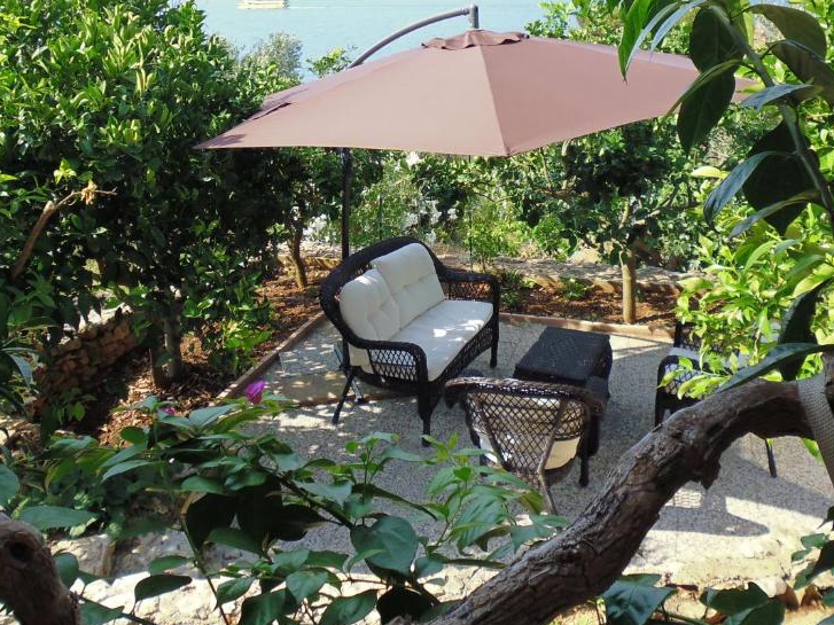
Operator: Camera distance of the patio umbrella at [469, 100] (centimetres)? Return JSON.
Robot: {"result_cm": 445.1}
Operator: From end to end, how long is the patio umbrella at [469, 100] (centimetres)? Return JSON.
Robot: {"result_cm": 256.7}
